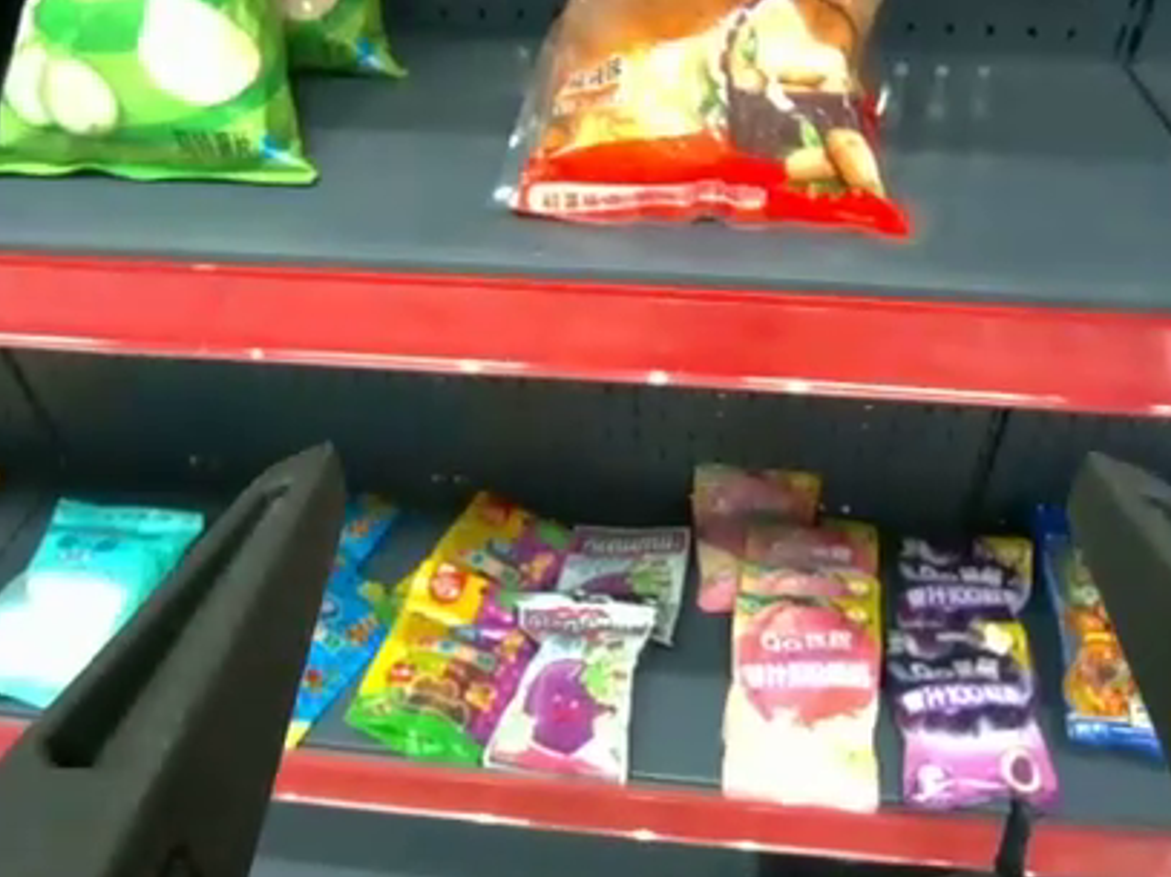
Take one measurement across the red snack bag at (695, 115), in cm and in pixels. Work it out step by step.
True size: about 15.9 cm
Edge pixels: (525, 115), (876, 115)
Size in the image = 876 - 525 = 351 px
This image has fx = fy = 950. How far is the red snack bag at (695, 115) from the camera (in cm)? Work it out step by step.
Depth = focal length * true size / size in the image = 950 * 15.9 / 351 = 43.0 cm
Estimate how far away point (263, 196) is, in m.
0.442
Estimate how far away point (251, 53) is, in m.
0.440
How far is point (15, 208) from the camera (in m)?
0.436
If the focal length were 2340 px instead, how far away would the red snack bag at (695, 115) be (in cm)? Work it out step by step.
Depth = focal length * true size / size in the image = 2340 * 15.9 / 351 = 106.0 cm
